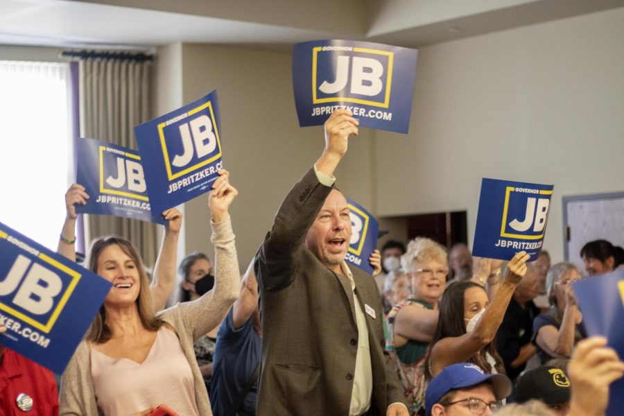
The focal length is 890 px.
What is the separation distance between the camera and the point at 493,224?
3547 millimetres

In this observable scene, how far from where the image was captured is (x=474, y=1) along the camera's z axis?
24.5ft

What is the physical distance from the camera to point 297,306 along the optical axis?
9.25ft

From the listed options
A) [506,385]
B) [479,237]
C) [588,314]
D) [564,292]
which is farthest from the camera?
[564,292]

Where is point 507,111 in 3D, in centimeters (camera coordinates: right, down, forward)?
(178, -87, 810)

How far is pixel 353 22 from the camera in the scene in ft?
27.0

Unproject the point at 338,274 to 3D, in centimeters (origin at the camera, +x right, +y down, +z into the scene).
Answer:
(9, 22, 289)

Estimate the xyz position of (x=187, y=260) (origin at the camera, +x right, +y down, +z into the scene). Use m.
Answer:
(-0.75, 0.32, 5.39)

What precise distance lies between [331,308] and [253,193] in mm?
5871

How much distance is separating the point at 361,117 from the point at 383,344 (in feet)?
2.69

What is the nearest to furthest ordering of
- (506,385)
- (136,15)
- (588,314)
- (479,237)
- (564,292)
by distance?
1. (588,314)
2. (506,385)
3. (479,237)
4. (564,292)
5. (136,15)

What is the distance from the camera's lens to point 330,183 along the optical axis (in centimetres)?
262

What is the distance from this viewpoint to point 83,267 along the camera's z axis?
259 centimetres

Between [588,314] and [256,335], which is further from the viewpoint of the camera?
[256,335]

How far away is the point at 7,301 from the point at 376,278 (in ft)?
15.7

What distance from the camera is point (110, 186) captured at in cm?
416

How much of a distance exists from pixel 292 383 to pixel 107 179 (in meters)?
1.80

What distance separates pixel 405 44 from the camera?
28.4 feet

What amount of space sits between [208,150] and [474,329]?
1.17m

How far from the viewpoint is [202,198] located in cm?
828

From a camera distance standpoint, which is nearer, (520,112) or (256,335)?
(256,335)

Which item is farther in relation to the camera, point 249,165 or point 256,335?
point 249,165

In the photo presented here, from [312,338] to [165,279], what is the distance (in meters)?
1.11
